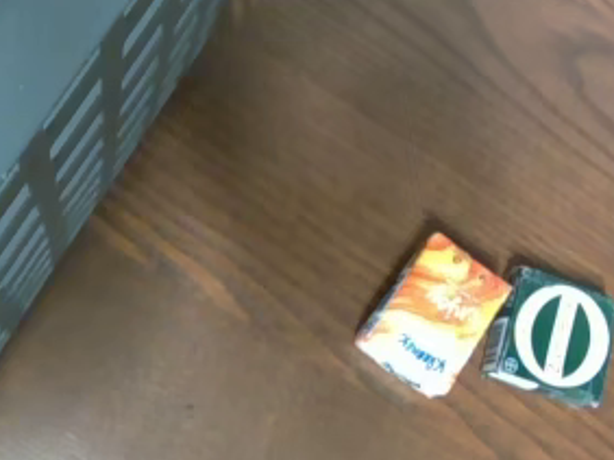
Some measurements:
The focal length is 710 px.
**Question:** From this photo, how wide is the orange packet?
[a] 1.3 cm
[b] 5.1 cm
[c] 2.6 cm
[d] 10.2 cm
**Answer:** [b]

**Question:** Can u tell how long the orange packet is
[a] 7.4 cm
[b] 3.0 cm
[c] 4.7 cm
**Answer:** [a]

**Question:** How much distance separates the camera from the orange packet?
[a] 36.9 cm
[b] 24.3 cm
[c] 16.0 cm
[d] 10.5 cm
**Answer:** [a]

